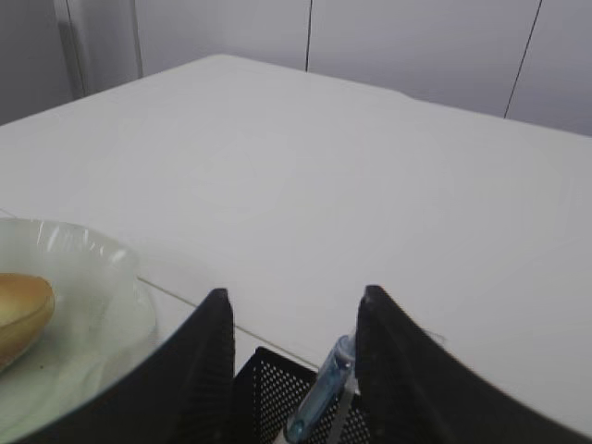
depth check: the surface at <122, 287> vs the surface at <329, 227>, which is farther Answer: the surface at <329, 227>
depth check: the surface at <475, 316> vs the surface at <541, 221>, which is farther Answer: the surface at <541, 221>
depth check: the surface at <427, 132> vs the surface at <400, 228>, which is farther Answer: the surface at <427, 132>
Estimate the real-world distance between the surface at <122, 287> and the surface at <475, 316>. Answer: 27 centimeters
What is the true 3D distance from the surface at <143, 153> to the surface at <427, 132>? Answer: 39 centimeters
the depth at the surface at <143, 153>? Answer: 58 centimeters
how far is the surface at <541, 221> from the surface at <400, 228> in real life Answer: 15 centimeters
